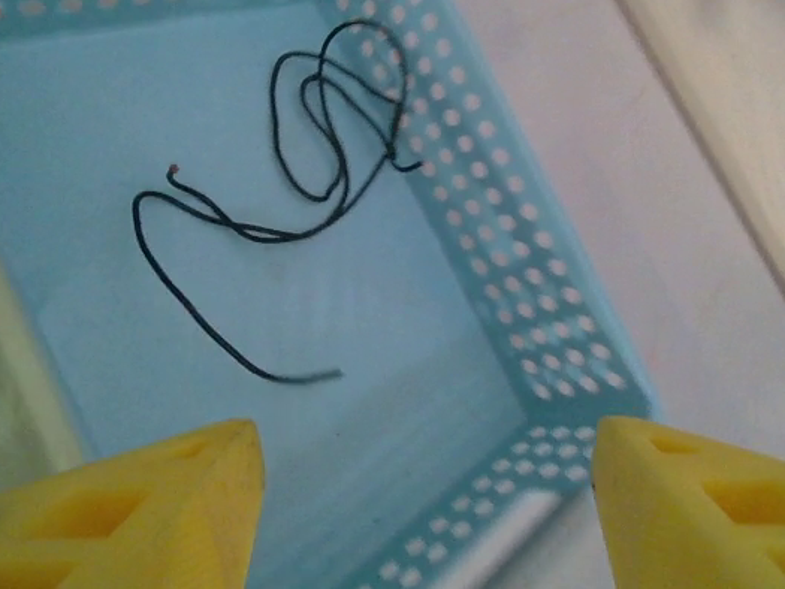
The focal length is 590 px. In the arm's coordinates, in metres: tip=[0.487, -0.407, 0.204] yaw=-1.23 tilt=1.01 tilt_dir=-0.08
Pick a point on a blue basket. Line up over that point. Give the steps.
Blue basket: pixel (507, 245)
Going straight down, the gripper lands at: (186, 479)
Error right in the image ≈ 0.128 m
Error up in the image ≈ 0.110 m
Image right, in the arm's axes = (cos(yaw), sin(yaw)) = (cos(-1.23), sin(-1.23)) = (0.334, -0.942)
Image up, in the arm's axes = (-sin(yaw), cos(yaw)) = (0.942, 0.334)
Move = error right × image right + error up × image up = 0.128 × (0.334, -0.942) + 0.110 × (0.942, 0.334) = (0.146, -0.084) m
New position = tip + move = (0.487, -0.407) + (0.146, -0.084) = (0.633, -0.491) m
Length of the move = √(0.146² + (-0.084)²) = 0.168 m
Lined up before moving (within 0.02 m)? 0.168 ≥ 0.02, so no
